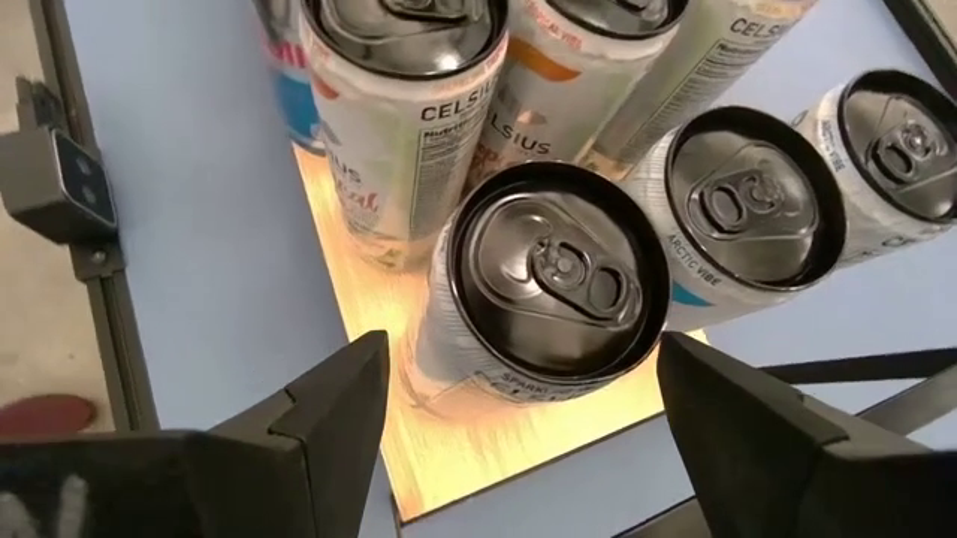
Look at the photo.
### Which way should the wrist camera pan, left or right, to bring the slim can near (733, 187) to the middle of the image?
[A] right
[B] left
A

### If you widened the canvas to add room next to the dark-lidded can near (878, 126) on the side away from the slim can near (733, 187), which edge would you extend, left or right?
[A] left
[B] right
B

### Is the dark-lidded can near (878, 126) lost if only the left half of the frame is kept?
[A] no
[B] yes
B

